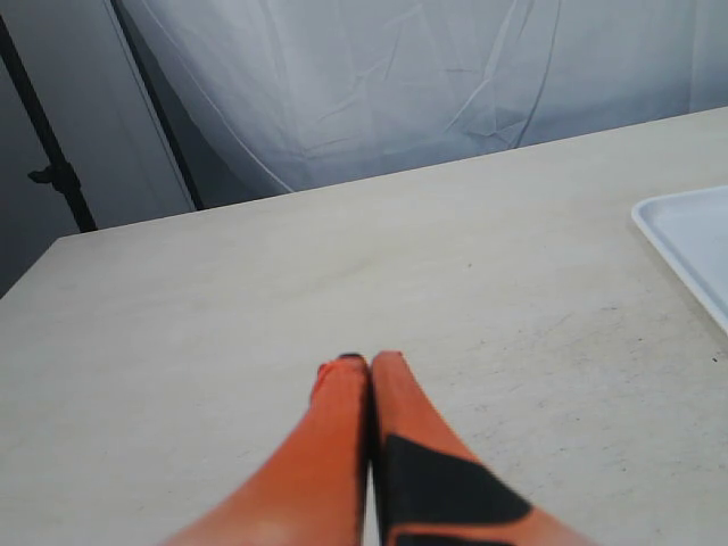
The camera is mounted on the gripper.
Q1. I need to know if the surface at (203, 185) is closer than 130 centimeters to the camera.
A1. Yes

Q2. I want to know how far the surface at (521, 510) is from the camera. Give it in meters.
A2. 0.064 meters

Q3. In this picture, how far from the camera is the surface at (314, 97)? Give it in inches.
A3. 28.9 inches

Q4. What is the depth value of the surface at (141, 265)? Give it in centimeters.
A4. 62.5 centimeters

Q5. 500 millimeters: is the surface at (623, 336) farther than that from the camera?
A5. No

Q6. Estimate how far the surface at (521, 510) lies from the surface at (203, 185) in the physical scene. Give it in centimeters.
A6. 84.7 centimeters

